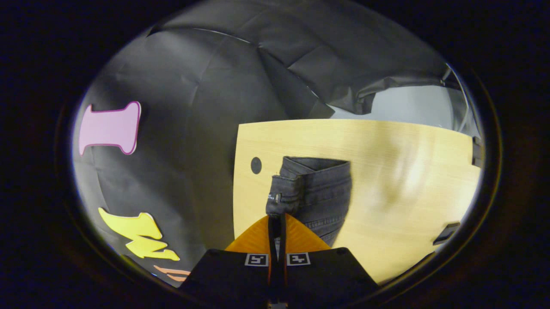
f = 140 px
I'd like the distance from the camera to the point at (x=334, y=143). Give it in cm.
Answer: roughly 25.4 centimetres
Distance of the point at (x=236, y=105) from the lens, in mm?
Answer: roughly 445 millimetres
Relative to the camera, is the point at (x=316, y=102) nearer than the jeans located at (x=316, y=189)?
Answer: no
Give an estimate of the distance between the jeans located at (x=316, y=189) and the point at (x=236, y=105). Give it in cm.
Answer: roughly 41.3 centimetres
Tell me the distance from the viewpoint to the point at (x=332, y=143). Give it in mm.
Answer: roughly 255 millimetres
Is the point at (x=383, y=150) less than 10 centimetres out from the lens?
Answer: no
